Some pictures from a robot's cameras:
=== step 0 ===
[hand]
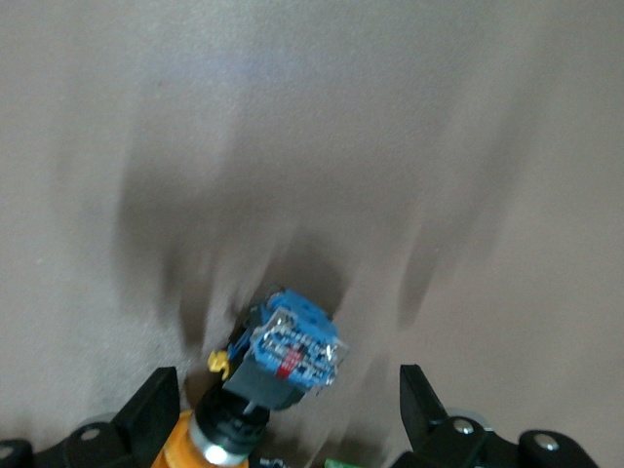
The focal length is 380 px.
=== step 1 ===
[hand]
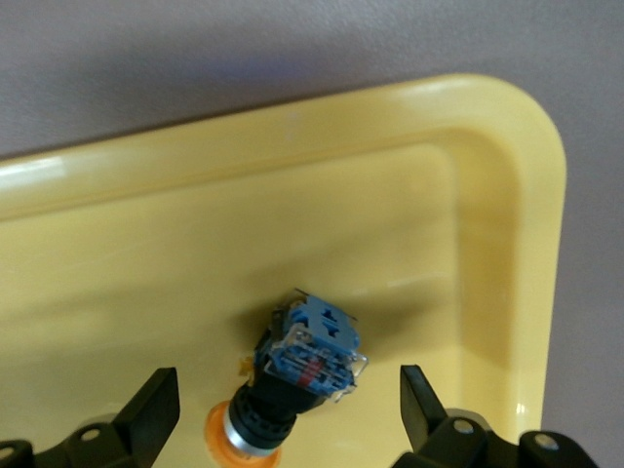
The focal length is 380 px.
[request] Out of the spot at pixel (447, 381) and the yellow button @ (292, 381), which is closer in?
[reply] yellow button @ (292, 381)
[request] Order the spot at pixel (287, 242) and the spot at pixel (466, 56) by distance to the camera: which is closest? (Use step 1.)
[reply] spot at pixel (466, 56)
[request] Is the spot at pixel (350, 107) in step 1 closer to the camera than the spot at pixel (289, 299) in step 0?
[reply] yes
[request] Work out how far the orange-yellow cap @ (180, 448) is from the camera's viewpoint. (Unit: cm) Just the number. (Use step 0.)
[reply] 15.2
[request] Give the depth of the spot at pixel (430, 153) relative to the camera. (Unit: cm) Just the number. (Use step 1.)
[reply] 13.6
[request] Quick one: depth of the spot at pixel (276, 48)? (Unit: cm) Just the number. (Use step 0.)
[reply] 13.3
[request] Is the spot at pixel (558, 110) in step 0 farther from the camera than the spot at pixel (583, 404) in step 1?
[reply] no
